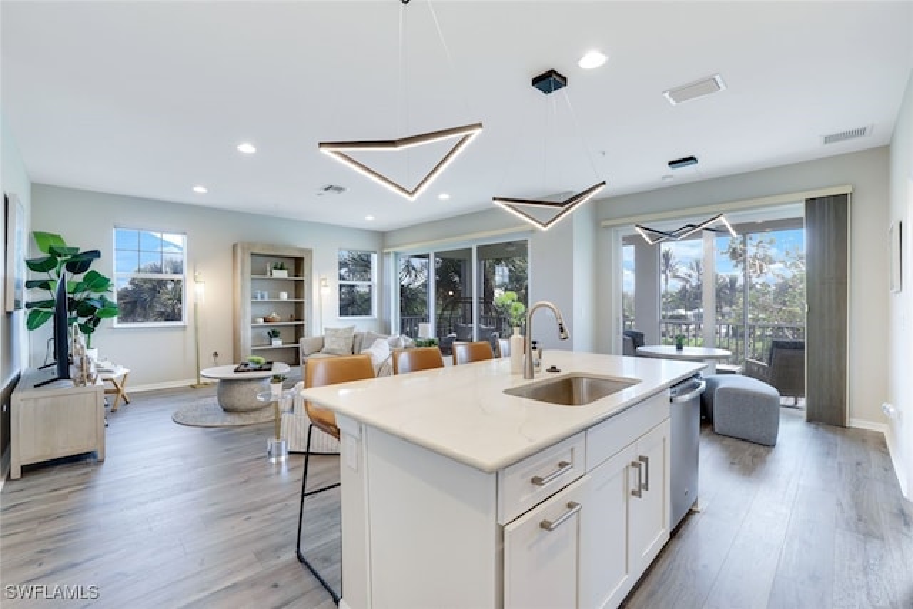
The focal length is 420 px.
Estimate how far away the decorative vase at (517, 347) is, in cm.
242.2
